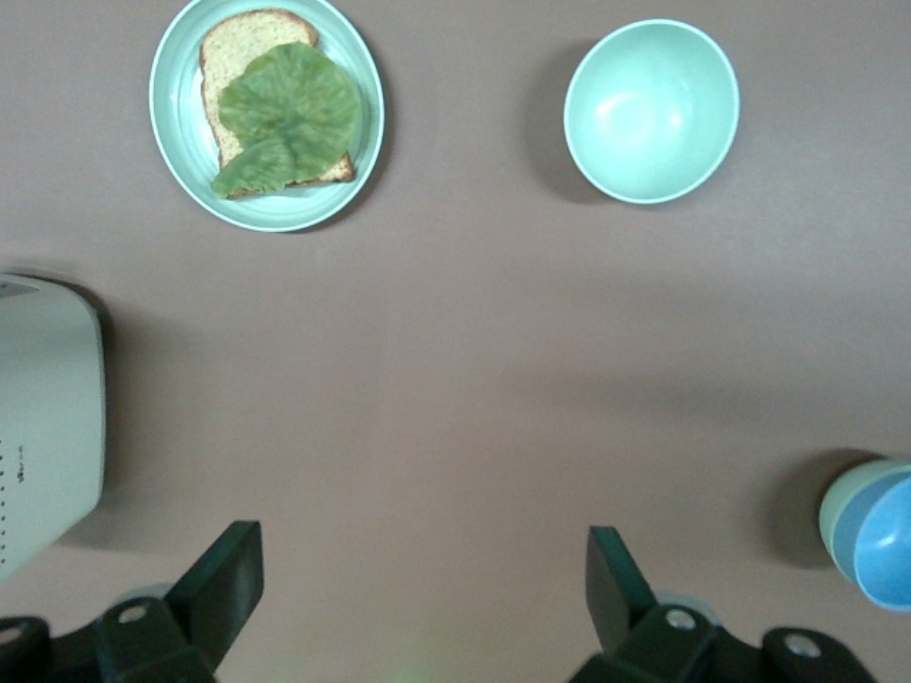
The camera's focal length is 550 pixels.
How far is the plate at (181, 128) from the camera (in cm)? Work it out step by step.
True span ≈ 19.9 cm
Opposite edges: (151, 115), (383, 115)
Span in pixels = 383 - 151 = 232 px
Depth = focal length · true span / span in pixels = 550 · 19.9 / 232 = 47.2 cm
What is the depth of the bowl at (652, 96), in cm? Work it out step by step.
True span ≈ 13.6 cm
Opposite edges: (591, 50), (712, 172)
Span in pixels = √((712 - 591)² + (172 - 50)²) = 172 px
Depth = focal length · true span / span in pixels = 550 · 13.6 / 172 = 43.5 cm
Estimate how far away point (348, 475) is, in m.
0.569
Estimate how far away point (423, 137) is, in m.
0.489
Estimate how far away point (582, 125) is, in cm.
46.3
